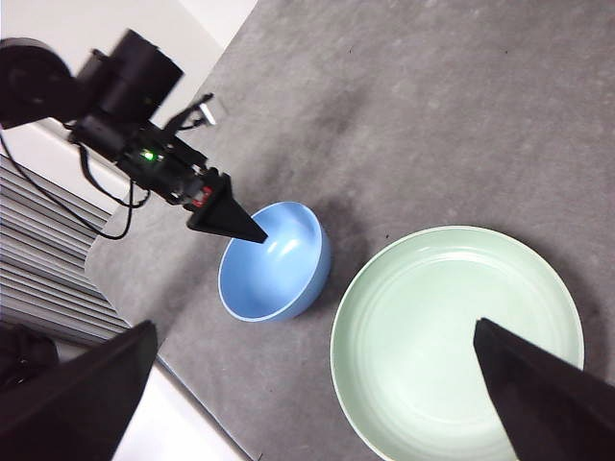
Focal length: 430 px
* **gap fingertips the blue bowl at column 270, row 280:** 14.9 inches
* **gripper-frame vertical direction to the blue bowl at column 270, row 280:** down
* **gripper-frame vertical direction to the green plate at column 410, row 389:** down
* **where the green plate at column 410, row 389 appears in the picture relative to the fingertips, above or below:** below
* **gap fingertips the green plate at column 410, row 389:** 10.7 inches
